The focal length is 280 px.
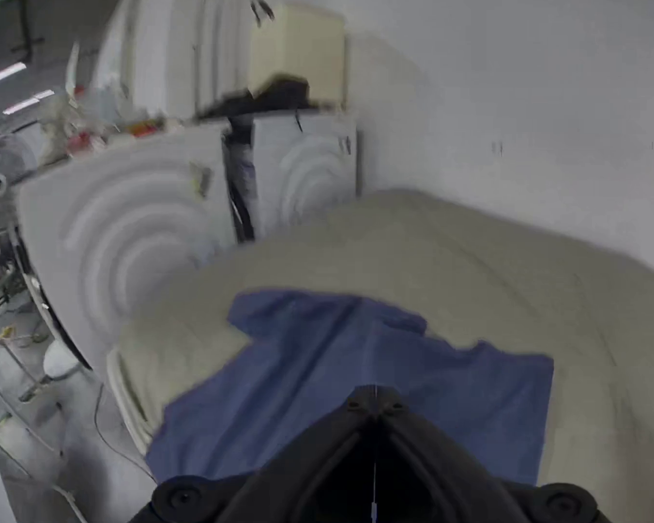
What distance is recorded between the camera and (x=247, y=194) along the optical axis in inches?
32.54

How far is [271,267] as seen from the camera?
58.0 cm

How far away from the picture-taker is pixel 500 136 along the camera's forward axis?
83.7cm

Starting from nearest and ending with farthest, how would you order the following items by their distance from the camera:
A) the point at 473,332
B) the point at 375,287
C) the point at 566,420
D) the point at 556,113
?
the point at 566,420 < the point at 473,332 < the point at 375,287 < the point at 556,113

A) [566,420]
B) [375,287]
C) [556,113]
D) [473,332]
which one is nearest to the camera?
[566,420]

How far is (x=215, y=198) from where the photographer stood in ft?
2.276

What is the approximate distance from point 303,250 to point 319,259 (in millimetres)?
55

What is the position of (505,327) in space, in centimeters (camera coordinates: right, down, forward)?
(28.7, 10.8, 37.3)

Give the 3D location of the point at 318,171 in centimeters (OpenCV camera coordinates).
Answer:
(-3.9, -33.2, 99.1)

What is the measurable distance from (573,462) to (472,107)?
3.712 ft

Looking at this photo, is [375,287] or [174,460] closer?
[174,460]

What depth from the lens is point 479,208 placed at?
39.22 inches

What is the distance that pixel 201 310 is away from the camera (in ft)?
1.564

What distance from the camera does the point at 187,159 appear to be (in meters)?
0.605

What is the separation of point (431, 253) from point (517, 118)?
0.709 meters

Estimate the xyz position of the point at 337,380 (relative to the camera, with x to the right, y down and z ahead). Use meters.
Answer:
(0.009, 0.154, 0.337)

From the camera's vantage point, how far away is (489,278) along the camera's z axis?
0.500 meters

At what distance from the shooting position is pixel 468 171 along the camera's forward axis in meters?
0.979

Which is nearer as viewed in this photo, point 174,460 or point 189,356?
point 174,460

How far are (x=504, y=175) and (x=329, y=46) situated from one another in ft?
2.981

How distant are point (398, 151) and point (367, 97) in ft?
0.997

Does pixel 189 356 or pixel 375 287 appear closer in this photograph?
pixel 189 356

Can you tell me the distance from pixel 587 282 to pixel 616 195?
0.524 metres
